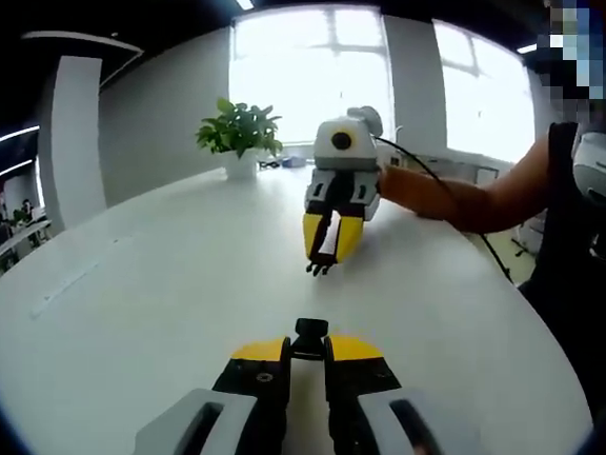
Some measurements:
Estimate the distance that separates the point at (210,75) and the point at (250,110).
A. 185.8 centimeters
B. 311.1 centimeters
A
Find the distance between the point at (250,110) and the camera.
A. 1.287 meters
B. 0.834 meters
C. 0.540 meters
B
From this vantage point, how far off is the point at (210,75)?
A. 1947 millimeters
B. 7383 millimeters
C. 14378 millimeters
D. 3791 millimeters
A
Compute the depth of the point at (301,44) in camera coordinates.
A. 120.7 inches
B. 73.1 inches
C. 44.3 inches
B
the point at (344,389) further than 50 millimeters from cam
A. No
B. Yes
B
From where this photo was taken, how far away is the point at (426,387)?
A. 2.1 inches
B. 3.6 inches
B
